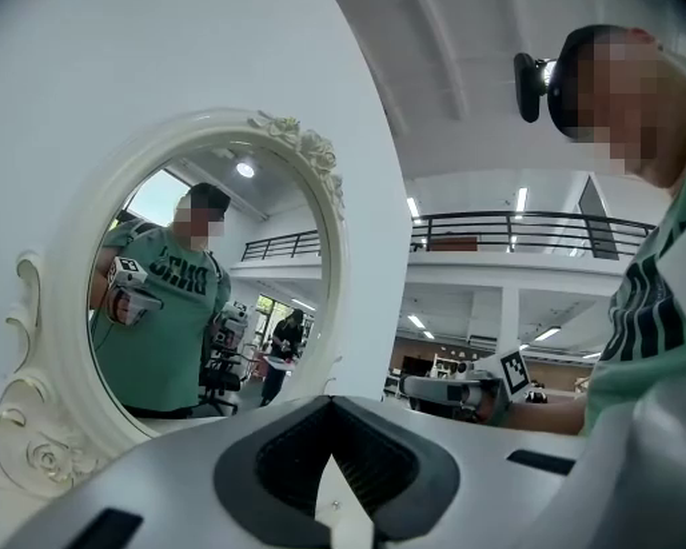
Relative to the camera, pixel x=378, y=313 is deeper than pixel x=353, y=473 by 27 inches.
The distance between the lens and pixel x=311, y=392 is 17 inches.
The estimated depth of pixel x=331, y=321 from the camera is 19 inches.
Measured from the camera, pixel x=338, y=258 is 20 inches away.
